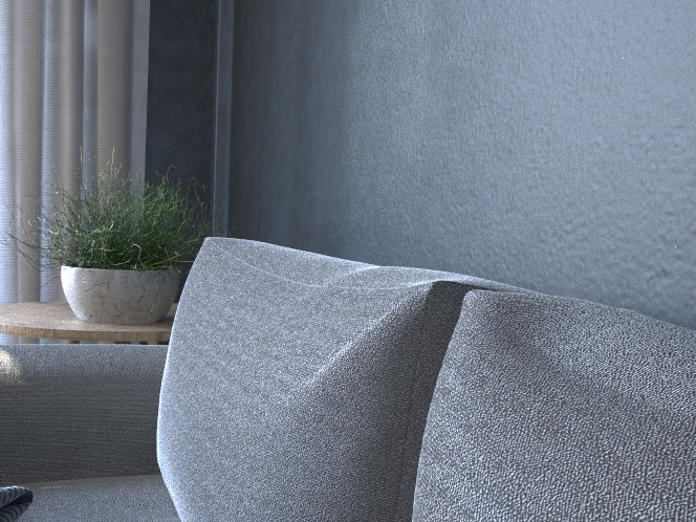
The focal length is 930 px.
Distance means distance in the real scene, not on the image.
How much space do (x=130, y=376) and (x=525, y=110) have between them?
2.52ft

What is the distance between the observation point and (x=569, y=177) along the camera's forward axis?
3.47 ft

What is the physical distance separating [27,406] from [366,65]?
2.68 feet

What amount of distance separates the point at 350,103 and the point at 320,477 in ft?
3.62

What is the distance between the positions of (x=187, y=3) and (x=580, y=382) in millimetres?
2545

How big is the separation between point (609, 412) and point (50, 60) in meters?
2.36

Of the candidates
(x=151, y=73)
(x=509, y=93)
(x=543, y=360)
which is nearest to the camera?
(x=543, y=360)

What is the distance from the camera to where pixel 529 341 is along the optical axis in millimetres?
580

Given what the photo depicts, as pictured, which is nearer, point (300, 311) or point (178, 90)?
point (300, 311)

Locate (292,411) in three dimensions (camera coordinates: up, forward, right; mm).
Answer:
(-128, 786, -47)

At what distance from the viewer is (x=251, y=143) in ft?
8.12

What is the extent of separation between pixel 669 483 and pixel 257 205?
2.05 metres

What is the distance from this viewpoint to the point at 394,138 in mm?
1546

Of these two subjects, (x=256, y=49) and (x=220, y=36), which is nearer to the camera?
(x=256, y=49)

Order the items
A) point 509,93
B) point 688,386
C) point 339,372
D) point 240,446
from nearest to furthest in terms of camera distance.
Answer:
point 688,386 < point 339,372 < point 240,446 < point 509,93

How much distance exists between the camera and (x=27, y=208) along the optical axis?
2.51 metres

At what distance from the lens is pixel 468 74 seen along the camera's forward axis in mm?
1304

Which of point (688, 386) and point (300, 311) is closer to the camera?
point (688, 386)

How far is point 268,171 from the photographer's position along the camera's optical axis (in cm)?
230

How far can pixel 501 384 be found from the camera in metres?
0.53

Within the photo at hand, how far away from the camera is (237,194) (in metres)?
2.61

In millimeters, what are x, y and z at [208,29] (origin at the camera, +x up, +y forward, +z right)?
(698, 2866, -424)

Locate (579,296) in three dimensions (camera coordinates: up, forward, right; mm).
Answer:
(-39, 1030, 256)
